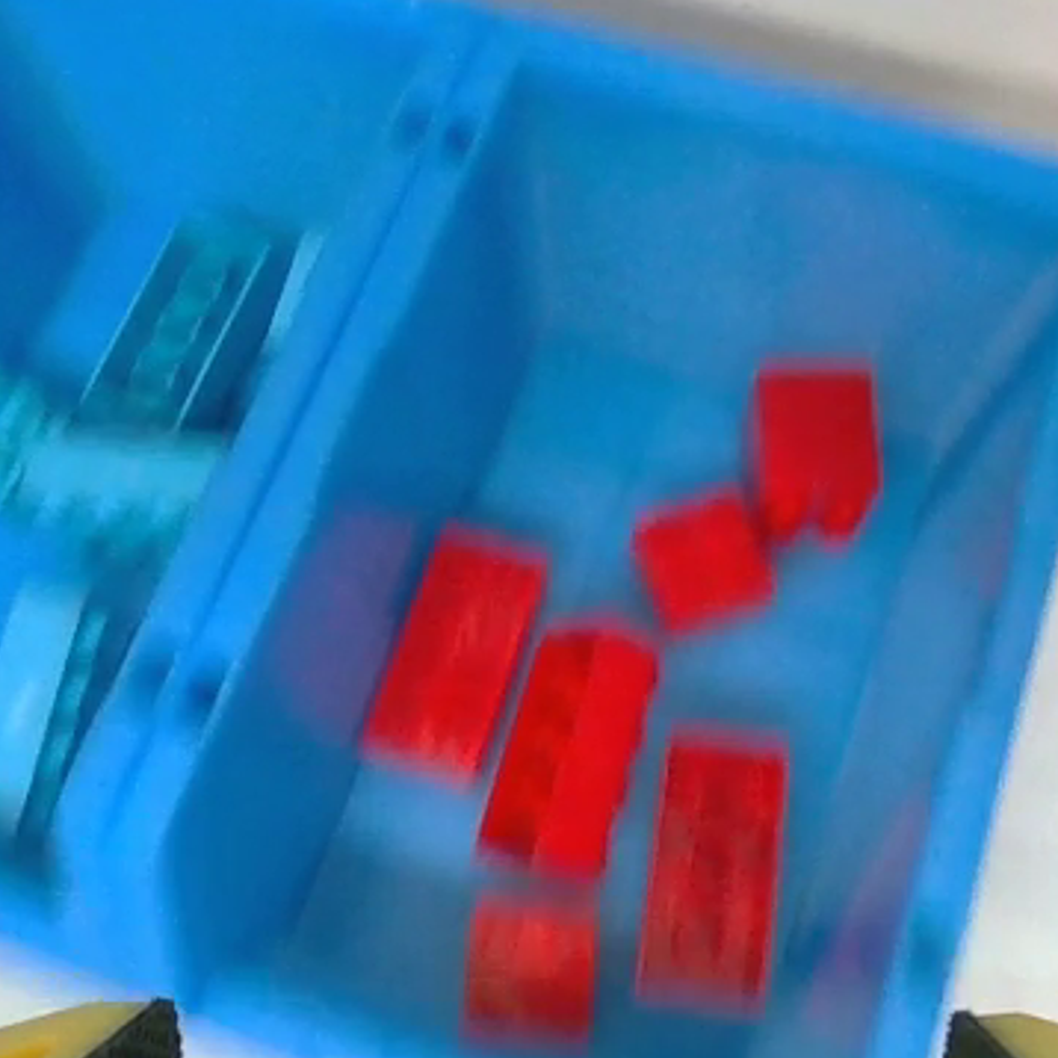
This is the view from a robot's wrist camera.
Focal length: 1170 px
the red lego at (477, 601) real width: 1.3 in.
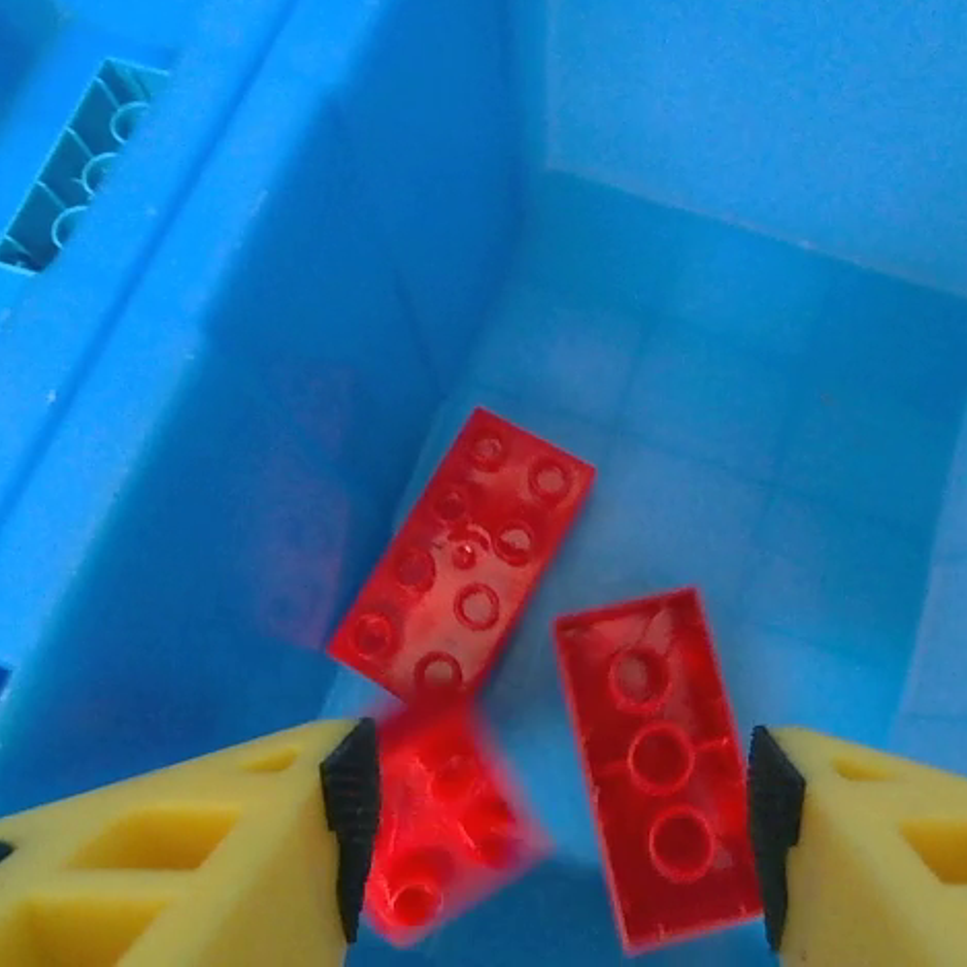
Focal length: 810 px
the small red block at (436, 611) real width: 1.2 in.
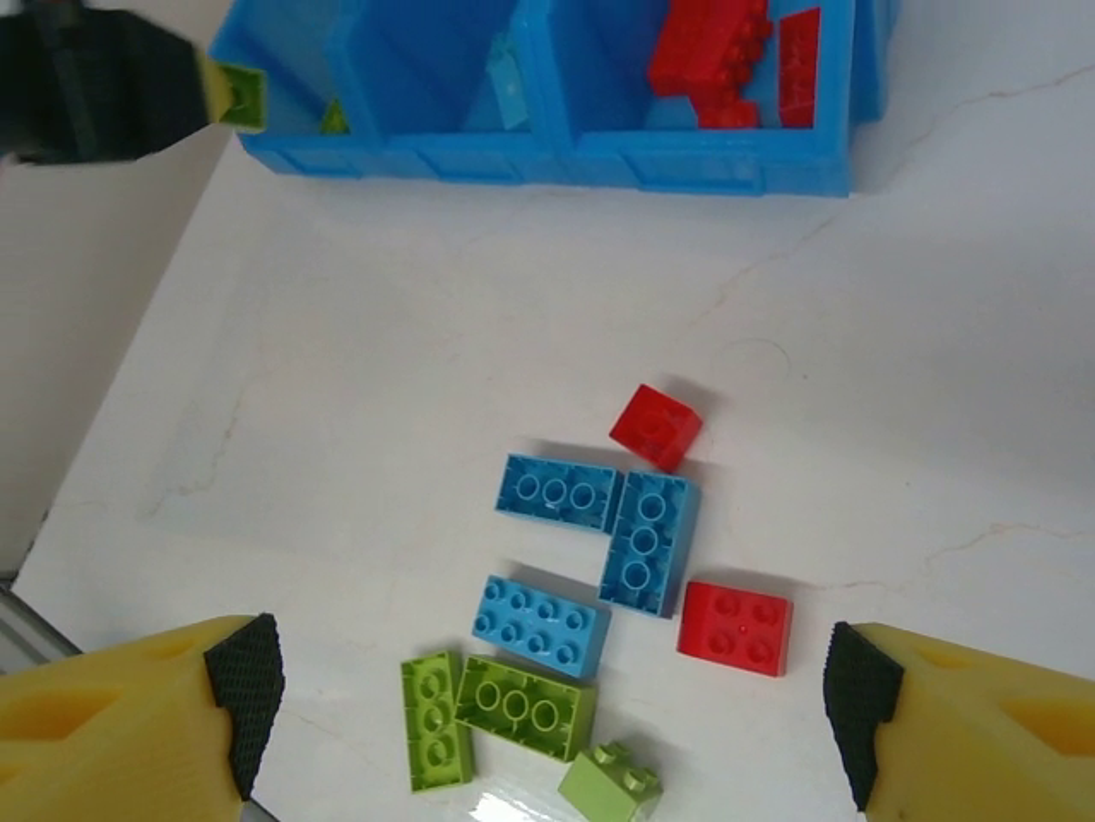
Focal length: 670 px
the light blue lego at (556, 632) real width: 1.2 in.
